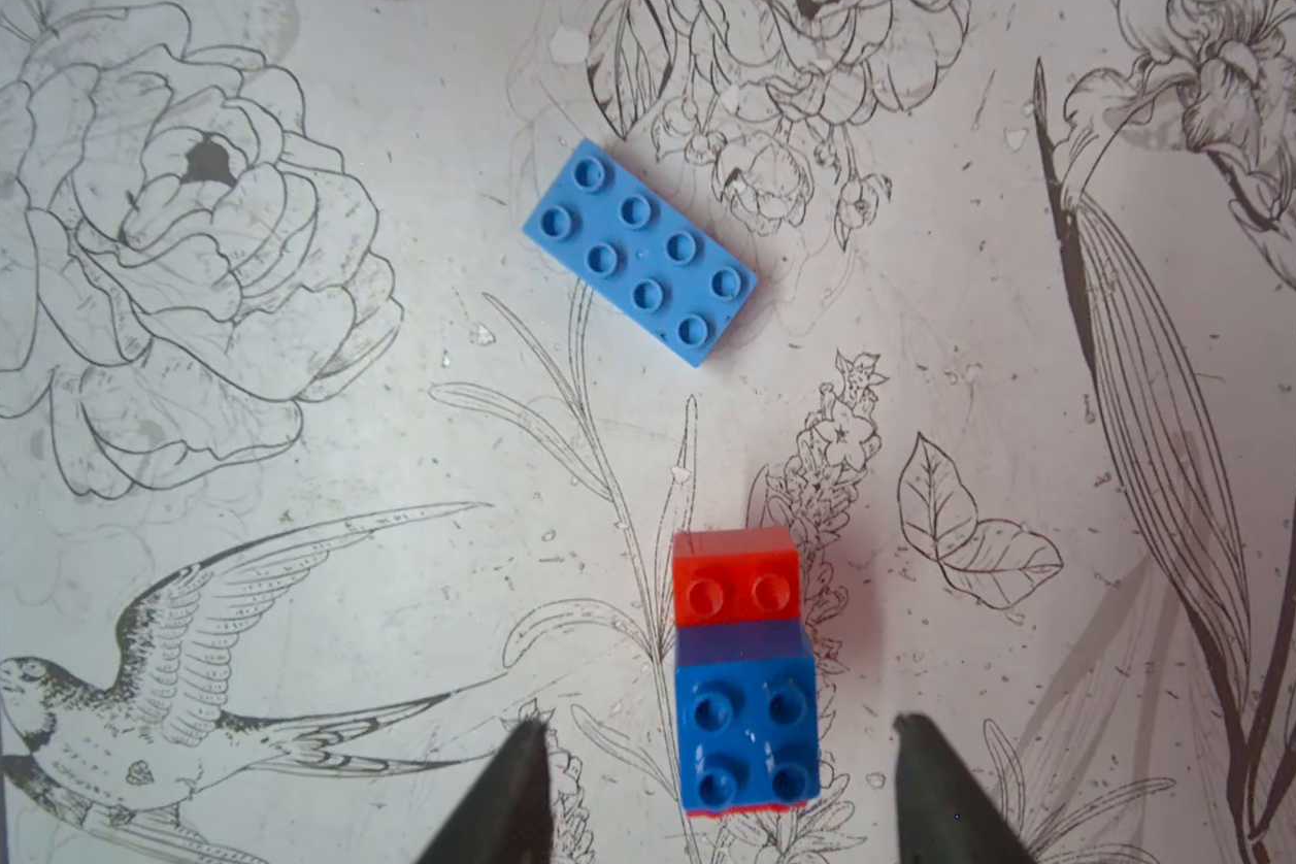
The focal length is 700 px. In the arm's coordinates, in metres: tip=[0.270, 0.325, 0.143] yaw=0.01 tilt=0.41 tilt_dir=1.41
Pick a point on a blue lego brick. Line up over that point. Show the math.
Blue lego brick: at (605, 225)
Going straight down, the gripper lands at: (702, 568)
Gap right in the picture ≈ -0.027 m
Gap up in the picture ≈ 0.082 m
Picture right, in the arm's axes = (cos(yaw), sin(yaw)) = (cos(0.01), sin(0.01)) = (1.000, 0.010)
Picture up, in the arm's axes = (-sin(yaw), cos(yaw)) = (-0.010, 1.000)
Move = gap right × picture right + gap up × picture up = -0.027 × (1.000, 0.010) + 0.082 × (-0.010, 1.000) = (-0.028, 0.082) m
Target = tip + move = (0.270, 0.325) + (-0.028, 0.082) = (0.242, 0.407) m
Distance to move = √((-0.028)² + 0.082²) = 0.087 m
Lined up before moving (within 0.02 m)? 0.087 ≥ 0.02, so no
